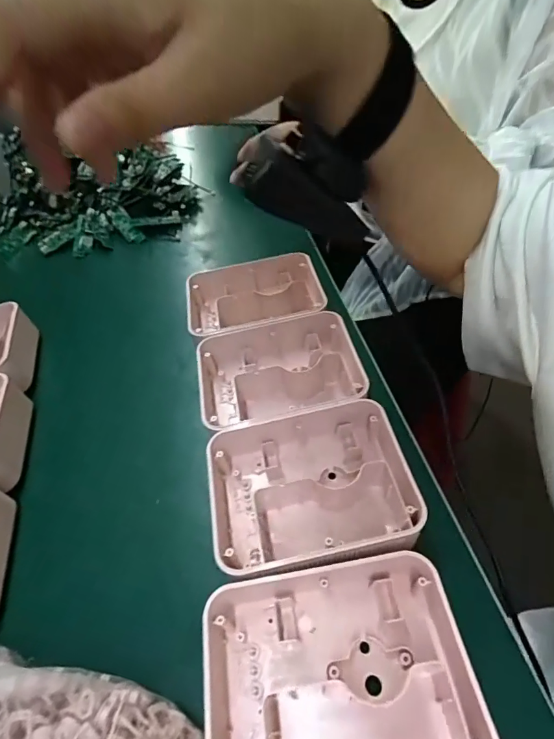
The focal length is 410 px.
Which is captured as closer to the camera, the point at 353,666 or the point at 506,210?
the point at 353,666

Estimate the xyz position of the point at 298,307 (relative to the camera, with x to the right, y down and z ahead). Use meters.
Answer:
(0.021, -0.061, 0.403)

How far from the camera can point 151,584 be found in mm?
310

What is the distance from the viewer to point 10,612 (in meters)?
0.264

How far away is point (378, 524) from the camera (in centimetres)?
26.8

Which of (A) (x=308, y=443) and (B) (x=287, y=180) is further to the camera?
(A) (x=308, y=443)

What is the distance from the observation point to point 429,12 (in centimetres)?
46.8

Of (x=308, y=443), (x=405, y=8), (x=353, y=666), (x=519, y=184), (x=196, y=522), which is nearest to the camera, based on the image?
(x=353, y=666)

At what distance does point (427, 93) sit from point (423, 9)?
0.386m

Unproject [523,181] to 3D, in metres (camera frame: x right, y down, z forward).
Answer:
(0.155, -0.118, 0.256)

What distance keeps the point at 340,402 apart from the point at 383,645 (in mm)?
148

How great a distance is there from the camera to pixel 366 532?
0.266 m

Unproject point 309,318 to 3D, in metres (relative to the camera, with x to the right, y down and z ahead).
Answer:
(0.029, -0.045, 0.362)

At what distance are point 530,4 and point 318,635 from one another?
1.831ft

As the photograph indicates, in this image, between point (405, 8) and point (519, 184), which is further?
point (405, 8)

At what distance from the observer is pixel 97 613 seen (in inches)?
11.23

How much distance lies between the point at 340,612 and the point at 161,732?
110 mm

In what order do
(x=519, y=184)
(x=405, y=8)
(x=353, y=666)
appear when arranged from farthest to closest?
(x=405, y=8) > (x=519, y=184) > (x=353, y=666)

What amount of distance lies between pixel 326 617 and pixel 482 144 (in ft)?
1.460

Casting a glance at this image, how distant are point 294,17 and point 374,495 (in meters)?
0.263

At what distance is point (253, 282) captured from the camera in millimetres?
428

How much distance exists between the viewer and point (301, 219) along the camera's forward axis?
21.5 centimetres

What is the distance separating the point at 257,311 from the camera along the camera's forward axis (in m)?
0.400
